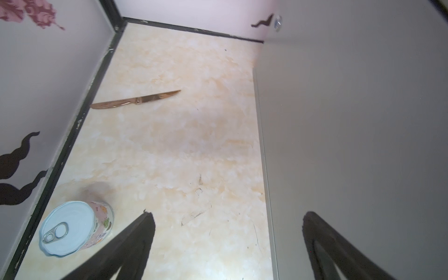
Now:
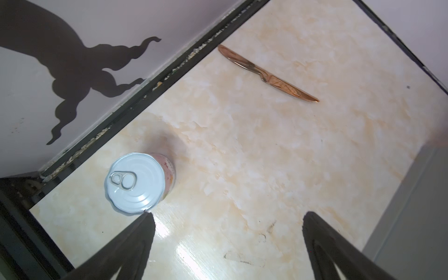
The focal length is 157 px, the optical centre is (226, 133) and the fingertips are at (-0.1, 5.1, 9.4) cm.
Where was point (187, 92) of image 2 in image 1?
[84, 149]
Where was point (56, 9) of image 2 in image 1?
out of view
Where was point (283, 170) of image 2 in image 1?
[186, 142]
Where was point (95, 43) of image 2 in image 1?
out of view
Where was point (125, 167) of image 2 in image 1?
[53, 225]
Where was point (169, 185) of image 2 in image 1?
[104, 214]
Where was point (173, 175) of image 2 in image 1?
[106, 206]
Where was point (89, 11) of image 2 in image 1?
out of view
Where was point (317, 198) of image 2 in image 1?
[216, 141]
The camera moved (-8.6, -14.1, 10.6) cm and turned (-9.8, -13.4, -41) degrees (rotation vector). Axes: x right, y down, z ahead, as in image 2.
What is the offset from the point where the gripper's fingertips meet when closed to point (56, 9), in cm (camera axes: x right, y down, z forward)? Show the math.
In image 1: out of view, so can't triangulate
Depth ~ 16.2 cm
Right of the camera ~ -17.6 cm
Down from the camera ~ -11.9 cm
From the fingertips = (right, down, depth) - fingertips = (-17.6, -11.9, 16.2) - (-0.1, 5.1, 9.4) = (-17.5, -17.0, 6.8) cm
Between the fingers? no
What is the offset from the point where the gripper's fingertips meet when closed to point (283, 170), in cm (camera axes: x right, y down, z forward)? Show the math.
In image 1: (186, 142)
Lens distortion: small
Corrected for the turn = (186, 142) rotated by (9.8, 13.4, 41) degrees = (233, 102)
Disparity in y = 102 - 170 = -68 px
Pixels from centre = 102 - 133 = -31 px
Depth = (focal length * move down - pixels from centre * move ahead) / disparity = (157 * (-14.1) - (-31) * 10.6) / (-68) = (-2213.7 - (-328.6)) / (-68) = -1885.1 / (-68) = 27.7 cm
Right of the camera ~ 10.2 cm
Down from the camera ~ 6.2 cm
From the fingertips = (right, down, depth) - fingertips = (10.2, 6.2, 27.7) - (-0.1, 5.1, 9.4) = (10.3, 1.1, 18.3) cm
Between the fingers? no
